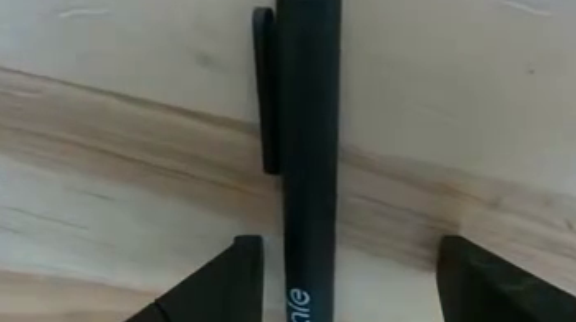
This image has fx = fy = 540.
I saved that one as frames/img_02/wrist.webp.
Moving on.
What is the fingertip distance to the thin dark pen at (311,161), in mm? Approx. 23 millimeters
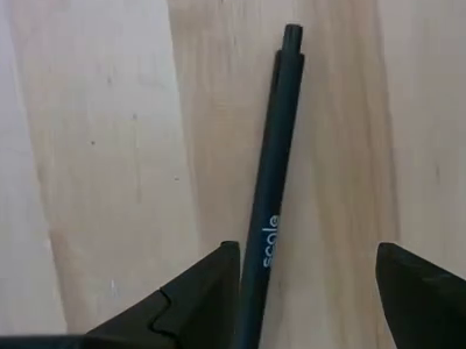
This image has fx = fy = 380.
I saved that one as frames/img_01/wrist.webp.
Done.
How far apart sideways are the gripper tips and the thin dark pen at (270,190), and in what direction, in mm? 12 millimeters left
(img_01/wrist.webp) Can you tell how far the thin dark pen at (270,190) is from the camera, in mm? Approx. 135 millimeters
